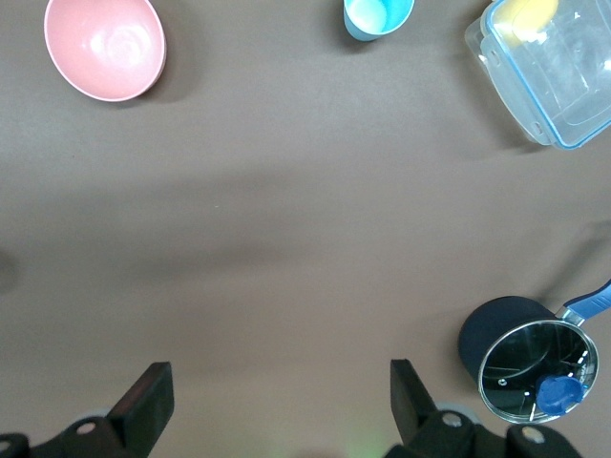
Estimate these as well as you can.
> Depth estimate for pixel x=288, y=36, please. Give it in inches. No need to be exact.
19
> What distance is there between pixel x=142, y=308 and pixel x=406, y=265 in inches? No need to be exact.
16
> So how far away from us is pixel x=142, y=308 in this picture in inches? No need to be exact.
23
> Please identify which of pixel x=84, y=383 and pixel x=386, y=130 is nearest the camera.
pixel x=386, y=130
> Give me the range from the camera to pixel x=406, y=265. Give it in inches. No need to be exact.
22
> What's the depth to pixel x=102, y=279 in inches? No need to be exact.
22
